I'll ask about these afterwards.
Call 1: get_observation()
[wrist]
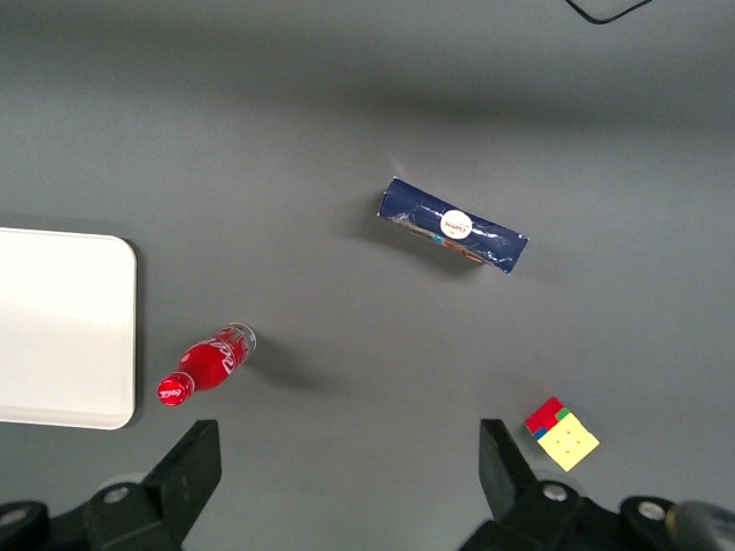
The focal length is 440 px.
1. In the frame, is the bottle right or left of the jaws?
Left.
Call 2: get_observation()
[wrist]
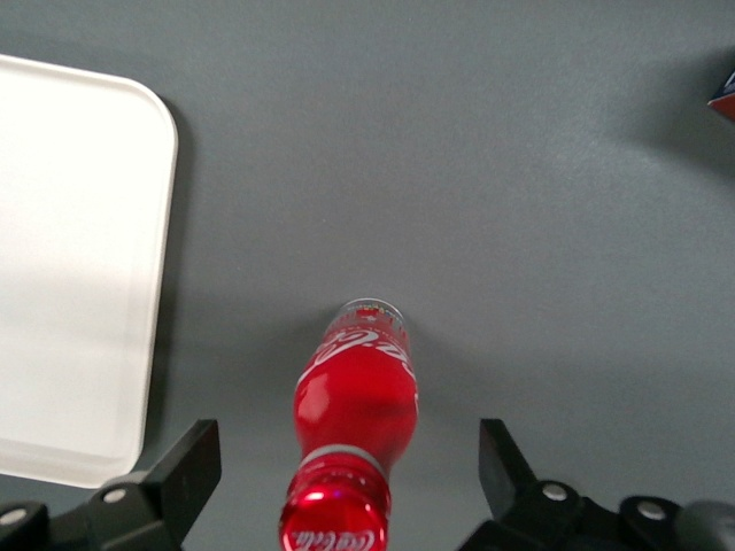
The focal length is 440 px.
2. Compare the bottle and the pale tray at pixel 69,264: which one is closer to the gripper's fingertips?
The bottle.
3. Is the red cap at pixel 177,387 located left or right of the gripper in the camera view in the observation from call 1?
Left.
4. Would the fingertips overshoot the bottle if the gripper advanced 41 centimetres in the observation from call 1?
Yes.
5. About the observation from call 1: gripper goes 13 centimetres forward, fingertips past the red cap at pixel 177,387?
No.
